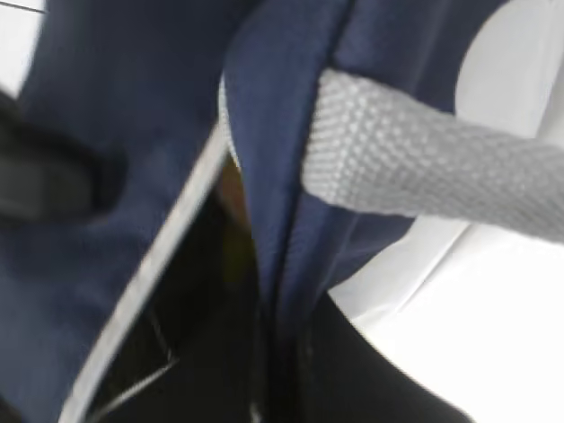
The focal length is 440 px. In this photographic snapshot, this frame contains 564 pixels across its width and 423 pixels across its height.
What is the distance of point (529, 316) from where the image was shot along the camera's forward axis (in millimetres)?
250

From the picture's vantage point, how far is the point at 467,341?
0.901 ft

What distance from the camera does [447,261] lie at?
27.8 centimetres

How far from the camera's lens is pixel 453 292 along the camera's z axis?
0.909 feet

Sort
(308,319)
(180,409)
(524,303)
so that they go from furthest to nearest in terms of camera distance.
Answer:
(524,303) → (308,319) → (180,409)

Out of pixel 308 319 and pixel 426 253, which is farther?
pixel 426 253

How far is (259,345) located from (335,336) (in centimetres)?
1.4

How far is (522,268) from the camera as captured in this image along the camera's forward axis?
0.824 feet

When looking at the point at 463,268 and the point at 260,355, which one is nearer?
the point at 260,355

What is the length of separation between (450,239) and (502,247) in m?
0.029

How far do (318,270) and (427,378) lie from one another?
0.245 metres

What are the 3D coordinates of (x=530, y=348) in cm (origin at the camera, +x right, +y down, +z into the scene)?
(13.8, 7.6, 25.1)

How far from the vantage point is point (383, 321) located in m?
0.307

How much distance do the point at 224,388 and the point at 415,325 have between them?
0.831 feet

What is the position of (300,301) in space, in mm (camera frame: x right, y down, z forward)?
(4, 18, 91)

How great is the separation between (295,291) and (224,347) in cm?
1.7

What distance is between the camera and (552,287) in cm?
24.1

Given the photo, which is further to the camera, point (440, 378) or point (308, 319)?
point (440, 378)

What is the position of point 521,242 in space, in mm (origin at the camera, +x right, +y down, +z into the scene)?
(134, 17, 250)

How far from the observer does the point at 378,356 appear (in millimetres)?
75

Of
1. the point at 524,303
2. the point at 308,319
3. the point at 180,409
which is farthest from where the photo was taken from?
the point at 524,303

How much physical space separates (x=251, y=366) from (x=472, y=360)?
0.801ft

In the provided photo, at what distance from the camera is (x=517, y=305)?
0.834 ft
